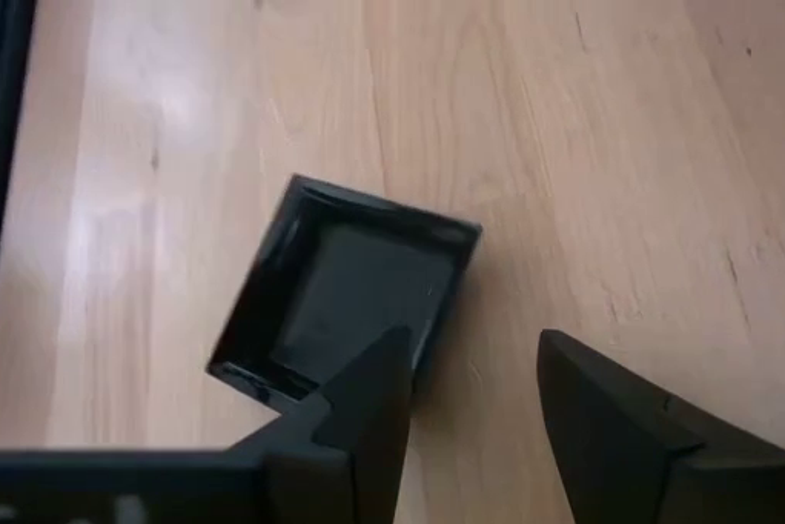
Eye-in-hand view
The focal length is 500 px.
1. How far left or right should I steer the arm to line up with the plate located at x=430, y=332? Use mm.
Left 10 millimeters.
